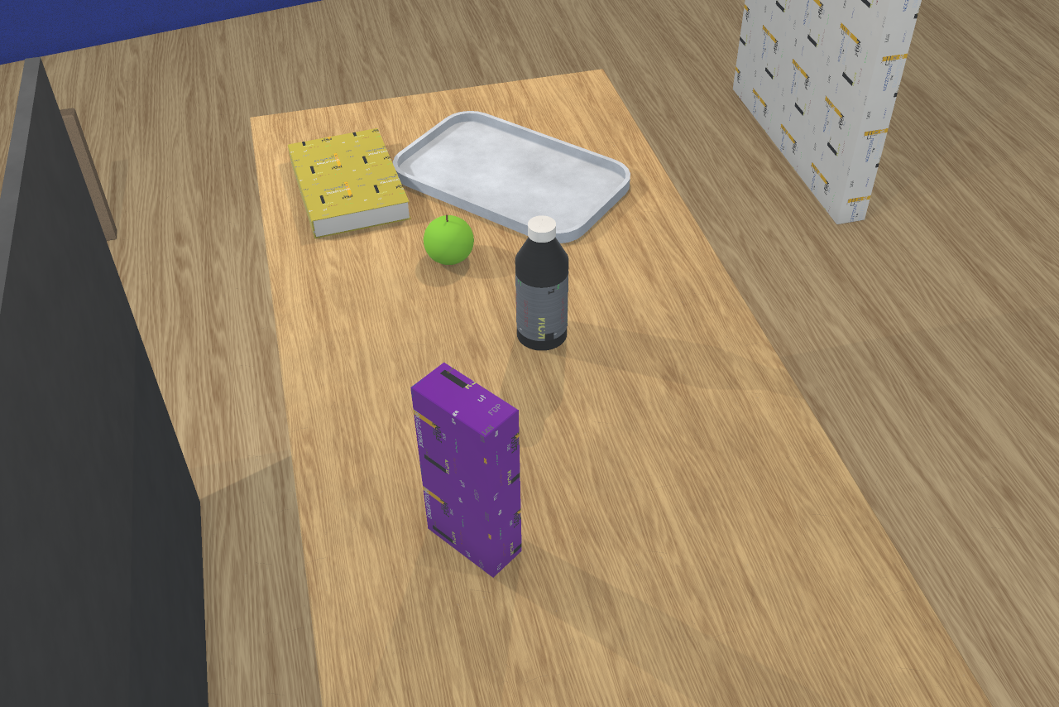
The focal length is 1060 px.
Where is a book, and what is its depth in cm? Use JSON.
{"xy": [347, 183], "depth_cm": 139.6}
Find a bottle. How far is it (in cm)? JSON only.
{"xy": [542, 287], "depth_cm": 113.9}
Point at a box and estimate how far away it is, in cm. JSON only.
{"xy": [469, 467], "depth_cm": 89.6}
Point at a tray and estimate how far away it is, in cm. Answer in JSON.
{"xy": [512, 174], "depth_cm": 145.1}
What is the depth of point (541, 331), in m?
1.184
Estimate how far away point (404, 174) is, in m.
1.430
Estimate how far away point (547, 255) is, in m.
1.123
